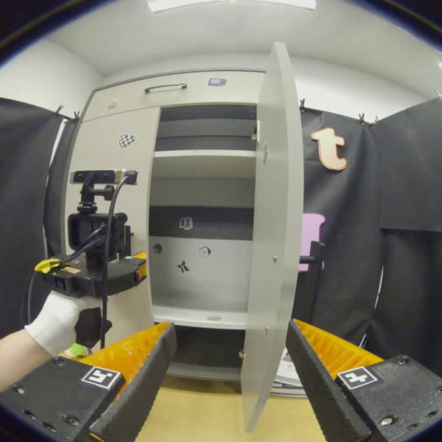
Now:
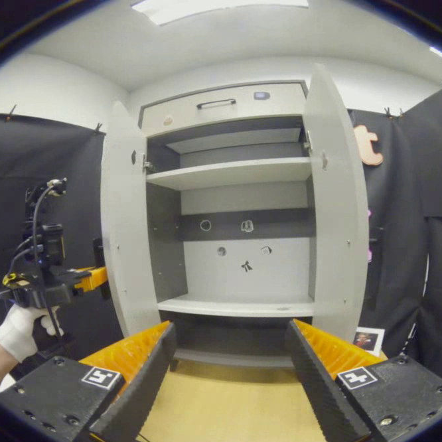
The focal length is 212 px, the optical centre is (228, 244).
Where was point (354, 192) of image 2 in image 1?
[286, 189]
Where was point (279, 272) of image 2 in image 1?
[217, 276]
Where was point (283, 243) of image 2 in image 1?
[224, 245]
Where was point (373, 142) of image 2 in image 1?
[338, 146]
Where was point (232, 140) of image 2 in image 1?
[180, 129]
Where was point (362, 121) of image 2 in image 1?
[330, 124]
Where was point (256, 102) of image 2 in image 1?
[209, 88]
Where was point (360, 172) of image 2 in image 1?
[299, 169]
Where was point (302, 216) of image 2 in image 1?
[247, 217]
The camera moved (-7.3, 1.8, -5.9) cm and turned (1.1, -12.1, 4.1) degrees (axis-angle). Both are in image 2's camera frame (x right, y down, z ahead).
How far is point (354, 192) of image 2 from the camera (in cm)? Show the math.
Match in image 1: (286, 189)
Lens distortion: too large to triangulate
Depth ≈ 23.7 cm
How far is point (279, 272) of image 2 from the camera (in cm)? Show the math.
Match in image 1: (217, 276)
Lens distortion: too large to triangulate
Depth ≈ 82.9 cm
